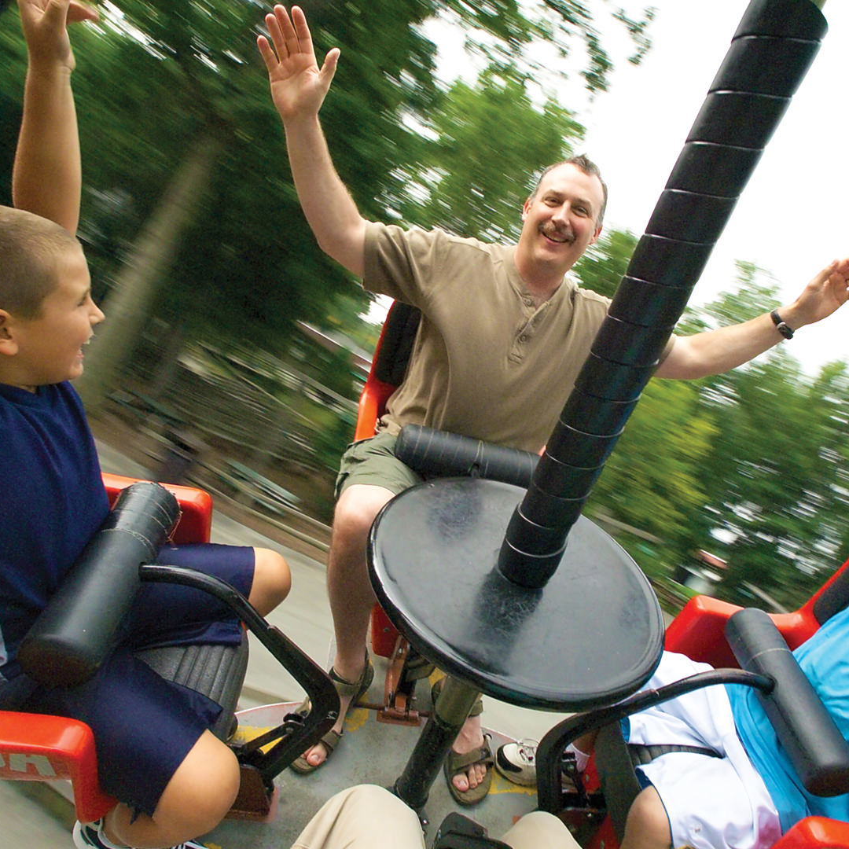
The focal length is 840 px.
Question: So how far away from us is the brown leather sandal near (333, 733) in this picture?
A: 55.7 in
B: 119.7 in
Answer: A

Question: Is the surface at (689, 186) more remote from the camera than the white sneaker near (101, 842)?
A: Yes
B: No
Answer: B

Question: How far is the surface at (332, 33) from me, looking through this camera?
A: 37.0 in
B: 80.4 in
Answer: B

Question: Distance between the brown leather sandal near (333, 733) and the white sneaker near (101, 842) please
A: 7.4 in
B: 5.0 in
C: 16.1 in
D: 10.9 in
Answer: C

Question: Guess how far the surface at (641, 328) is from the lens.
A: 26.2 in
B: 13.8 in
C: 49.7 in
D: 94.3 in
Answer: A

